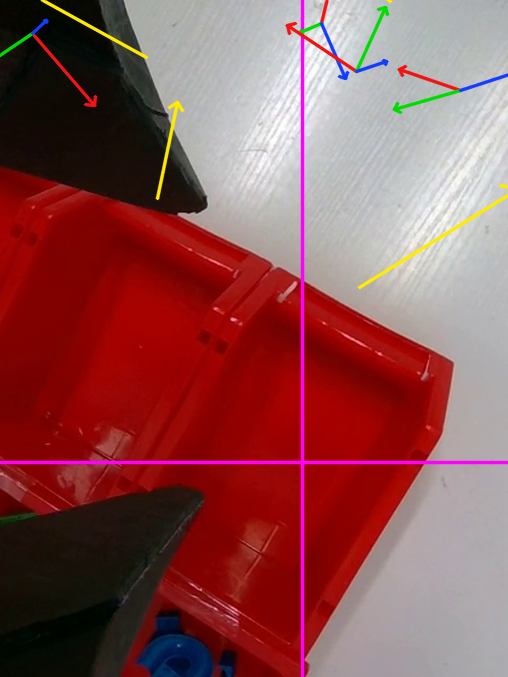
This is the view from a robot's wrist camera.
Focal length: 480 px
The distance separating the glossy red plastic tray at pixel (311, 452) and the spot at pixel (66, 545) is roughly 22.8cm.
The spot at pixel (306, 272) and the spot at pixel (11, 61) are 25.1cm apart.
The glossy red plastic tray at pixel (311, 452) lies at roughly 31.0cm from the camera.
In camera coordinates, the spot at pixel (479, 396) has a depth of 29.9cm.
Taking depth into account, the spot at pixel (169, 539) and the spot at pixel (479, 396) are 25.1cm apart.
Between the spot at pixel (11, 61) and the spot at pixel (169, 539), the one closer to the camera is the spot at pixel (11, 61).
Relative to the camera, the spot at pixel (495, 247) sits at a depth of 30.3cm.
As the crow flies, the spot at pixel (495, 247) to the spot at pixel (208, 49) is 23.4cm.
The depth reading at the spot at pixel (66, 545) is 9.8cm.
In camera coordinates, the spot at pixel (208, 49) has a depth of 33.7cm.
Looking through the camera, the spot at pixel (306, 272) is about 31.9cm away.
